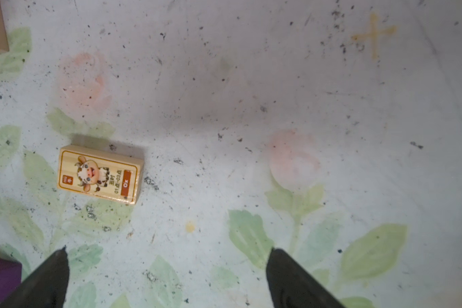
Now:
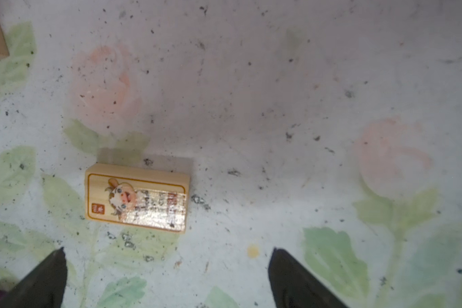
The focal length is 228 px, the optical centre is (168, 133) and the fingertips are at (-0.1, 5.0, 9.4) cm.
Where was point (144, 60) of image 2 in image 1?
[116, 67]
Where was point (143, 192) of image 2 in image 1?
[105, 168]
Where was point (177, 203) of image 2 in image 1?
[130, 179]
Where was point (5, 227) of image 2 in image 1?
out of view
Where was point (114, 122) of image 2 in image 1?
[88, 113]
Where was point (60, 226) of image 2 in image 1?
[34, 196]
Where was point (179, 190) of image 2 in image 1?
[132, 169]
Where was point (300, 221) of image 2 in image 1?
[226, 204]
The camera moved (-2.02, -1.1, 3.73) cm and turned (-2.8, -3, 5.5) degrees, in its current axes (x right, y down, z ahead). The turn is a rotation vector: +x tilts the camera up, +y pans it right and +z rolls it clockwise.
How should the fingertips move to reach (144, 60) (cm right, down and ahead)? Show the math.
Same point in image 1: (116, 67)
Lens distortion: small
Without the rotation = (116, 67) rotated by (2.8, 3, -5.5) degrees = (121, 60)
Disparity in x = 121 - 144 = -23 px
Pixels from centre = 121 - 168 = -47 px
Depth = (focal length * move right - pixels from centre * move ahead) / disparity = (228 * (-2.02) - (-47) * 3.73) / (-23) = (-460.56 - (-175.31)) / (-23) = -285.25 / (-23) = 12.4 cm
Right of the camera ≈ -1.3 cm
Down from the camera ≈ -3.7 cm
From the fingertips = (right, down, depth) - fingertips = (-1.3, -3.7, 12.4) - (-0.1, 5.0, 9.4) = (-1.2, -8.7, 3.0) cm
Is that point where the fingertips would close? no
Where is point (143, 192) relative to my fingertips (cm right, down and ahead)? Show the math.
Same point in image 1: (105, 168)
Lens distortion: small
Without the rotation = (105, 168) rotated by (2.8, 3, -5.5) degrees = (121, 162)
Disparity in y = 162 - 192 = -30 px
Pixels from centre = 162 - 133 = 29 px
Depth = (focal length * move down - pixels from centre * move ahead) / disparity = (228 * (-1.1) - 29 * 3.73) / (-30) = (-250.8 - 108.17) / (-30) = -358.97 / (-30) = 12.0 cm
Right of the camera ≈ -1.3 cm
Down from the camera ≈ 2.9 cm
From the fingertips = (right, down, depth) - fingertips = (-1.3, 2.9, 12.0) - (-0.1, 5.0, 9.4) = (-1.2, -2.1, 2.6) cm
Is that point where the fingertips would close? no
